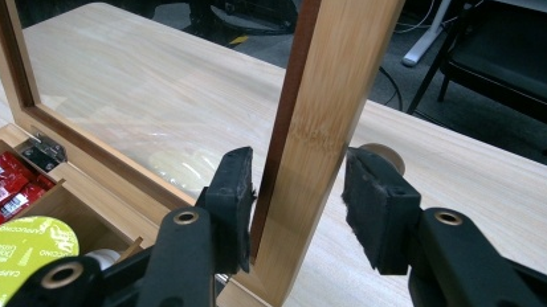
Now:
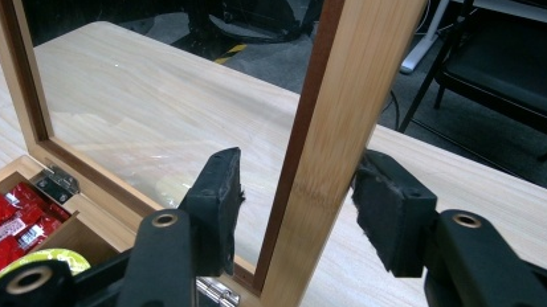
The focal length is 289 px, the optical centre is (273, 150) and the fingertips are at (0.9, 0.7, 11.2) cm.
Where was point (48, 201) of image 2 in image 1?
[35, 172]
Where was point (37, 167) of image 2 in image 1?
[23, 135]
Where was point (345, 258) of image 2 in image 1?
[346, 238]
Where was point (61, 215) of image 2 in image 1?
[48, 186]
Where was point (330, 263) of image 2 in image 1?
[331, 242]
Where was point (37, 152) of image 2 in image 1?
[23, 120]
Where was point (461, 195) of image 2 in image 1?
[468, 175]
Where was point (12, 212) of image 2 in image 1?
out of view
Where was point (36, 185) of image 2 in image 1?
[21, 154]
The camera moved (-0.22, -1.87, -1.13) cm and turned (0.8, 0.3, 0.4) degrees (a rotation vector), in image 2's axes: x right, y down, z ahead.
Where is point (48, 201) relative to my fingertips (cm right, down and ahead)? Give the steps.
Same point in image 1: (35, 172)
Lens distortion: small
Without the rotation = (35, 172) rotated by (-0.8, -0.3, -0.4) degrees = (32, 178)
Shift in y = 178 - 201 = -23 px
Pixels from centre = 178 - 150 = 28 px
Depth = (focal length × move down - pixels from centre × move ahead) / shift = (289 × (-1.87) - 28 × (-1.13)) / (-23) = (-540.43 - (-31.64)) / (-23) = -508.79 / (-23) = 22.1 cm
Right of the camera ≈ -17.4 cm
Down from the camera ≈ 4.0 cm
From the fingertips = (right, down, depth) - fingertips = (-17.4, 4.0, 22.1) - (0.9, 0.7, 11.2) = (-18.3, 3.3, 10.9) cm
If I closed now, would that point be between the fingertips? no
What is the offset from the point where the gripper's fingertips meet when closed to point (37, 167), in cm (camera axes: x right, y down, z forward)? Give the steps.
Same point in image 1: (23, 135)
Lens distortion: small
Without the rotation = (23, 135) rotated by (-0.8, -0.3, -0.4) degrees = (20, 141)
Shift in y = 141 - 167 = -26 px
Pixels from centre = 141 - 150 = -9 px
Depth = (focal length × move down - pixels from centre × move ahead) / shift = (289 × (-1.87) - (-9) × (-1.13)) / (-26) = (-540.43 - 10.17) / (-26) = -550.6 / (-26) = 21.2 cm
Right of the camera ≈ -17.5 cm
Down from the camera ≈ 1.3 cm
From the fingertips = (right, down, depth) - fingertips = (-17.5, 1.3, 21.2) - (0.9, 0.7, 11.2) = (-18.4, 0.6, 10.0) cm
If I closed now, would that point be between the fingertips? no
